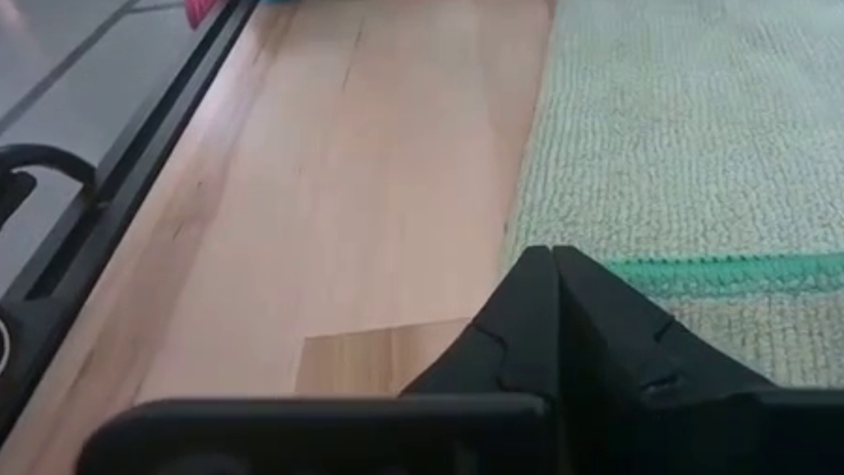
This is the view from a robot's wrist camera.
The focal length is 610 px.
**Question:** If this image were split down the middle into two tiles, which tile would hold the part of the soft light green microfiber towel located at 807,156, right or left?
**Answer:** right

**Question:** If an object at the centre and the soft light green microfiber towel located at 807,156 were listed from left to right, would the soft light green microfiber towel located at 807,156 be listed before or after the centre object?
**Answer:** after

